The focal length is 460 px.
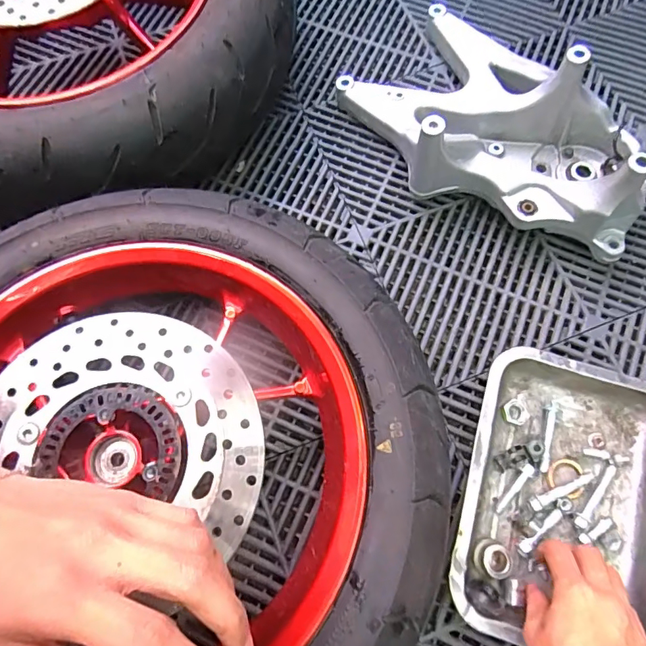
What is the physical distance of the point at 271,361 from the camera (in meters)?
0.52

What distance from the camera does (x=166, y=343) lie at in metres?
0.38

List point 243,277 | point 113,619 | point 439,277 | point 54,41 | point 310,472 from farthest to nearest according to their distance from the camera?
point 54,41
point 439,277
point 310,472
point 243,277
point 113,619

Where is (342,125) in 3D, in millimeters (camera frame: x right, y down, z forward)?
(26, -255, 591)

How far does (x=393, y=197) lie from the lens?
56.3 centimetres

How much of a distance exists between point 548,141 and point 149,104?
1.494 ft

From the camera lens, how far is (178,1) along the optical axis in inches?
21.95

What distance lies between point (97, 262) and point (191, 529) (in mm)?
280

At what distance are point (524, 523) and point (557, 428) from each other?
103mm

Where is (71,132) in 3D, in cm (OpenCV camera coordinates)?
(-23.6, -18.0, 43.9)

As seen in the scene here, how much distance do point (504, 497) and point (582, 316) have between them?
0.712 feet

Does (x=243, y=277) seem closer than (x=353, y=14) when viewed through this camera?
Yes

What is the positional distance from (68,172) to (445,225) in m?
0.41

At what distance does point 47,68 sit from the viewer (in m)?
0.64

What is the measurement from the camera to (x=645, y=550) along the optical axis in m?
0.43

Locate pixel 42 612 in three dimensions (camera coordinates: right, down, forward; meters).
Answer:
(-0.115, 0.119, 0.197)

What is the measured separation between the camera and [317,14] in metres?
0.64

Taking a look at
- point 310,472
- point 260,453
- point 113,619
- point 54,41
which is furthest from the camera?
point 54,41

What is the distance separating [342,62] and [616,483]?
0.60 metres

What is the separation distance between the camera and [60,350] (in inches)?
14.85

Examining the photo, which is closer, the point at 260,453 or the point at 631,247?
the point at 260,453

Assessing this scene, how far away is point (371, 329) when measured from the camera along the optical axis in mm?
395

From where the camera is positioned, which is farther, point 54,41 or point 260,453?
point 54,41
